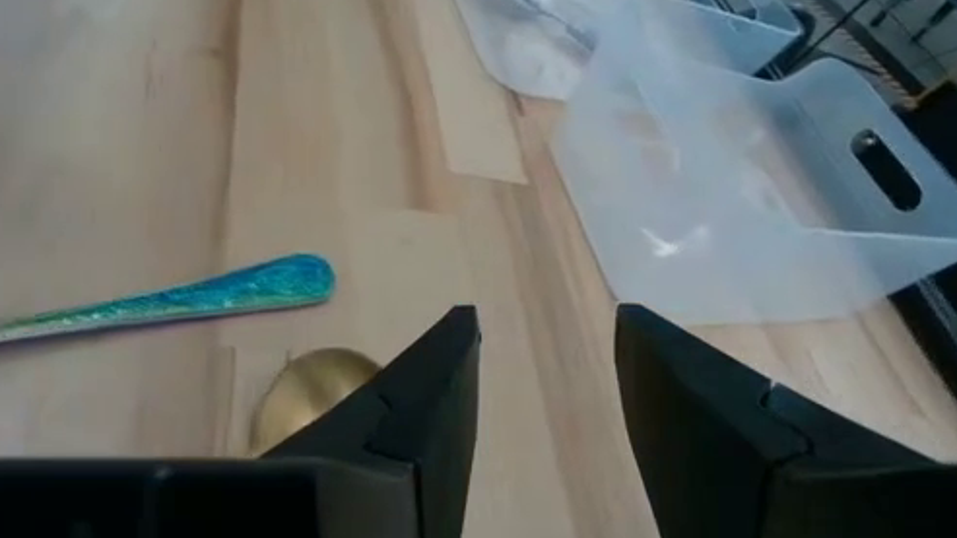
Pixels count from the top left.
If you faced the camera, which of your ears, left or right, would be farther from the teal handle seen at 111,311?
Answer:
left
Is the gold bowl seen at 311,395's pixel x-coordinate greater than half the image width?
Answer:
no
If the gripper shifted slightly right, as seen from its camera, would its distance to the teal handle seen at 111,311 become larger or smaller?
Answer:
larger
